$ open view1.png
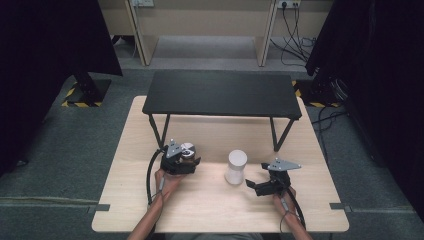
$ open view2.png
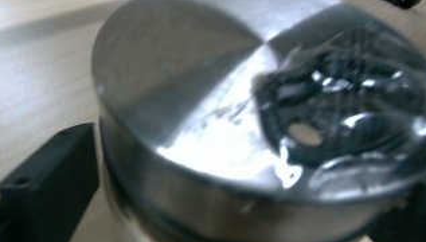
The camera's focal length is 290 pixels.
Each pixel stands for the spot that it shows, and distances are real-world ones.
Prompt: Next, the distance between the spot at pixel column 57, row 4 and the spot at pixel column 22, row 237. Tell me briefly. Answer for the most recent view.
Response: Around 26.0 cm.

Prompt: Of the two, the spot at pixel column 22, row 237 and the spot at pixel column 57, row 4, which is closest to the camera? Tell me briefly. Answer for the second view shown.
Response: Going with the spot at pixel column 22, row 237.

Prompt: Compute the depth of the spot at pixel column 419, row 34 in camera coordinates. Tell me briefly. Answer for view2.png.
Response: Depth: 29.2 cm.

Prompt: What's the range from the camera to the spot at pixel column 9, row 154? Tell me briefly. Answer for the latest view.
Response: Estimated at 14.5 cm.

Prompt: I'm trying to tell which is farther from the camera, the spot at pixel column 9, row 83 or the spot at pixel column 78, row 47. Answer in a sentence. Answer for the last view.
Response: The spot at pixel column 78, row 47 is further away.

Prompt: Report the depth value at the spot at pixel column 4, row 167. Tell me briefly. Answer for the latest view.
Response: Somewhere near 14.0 cm.

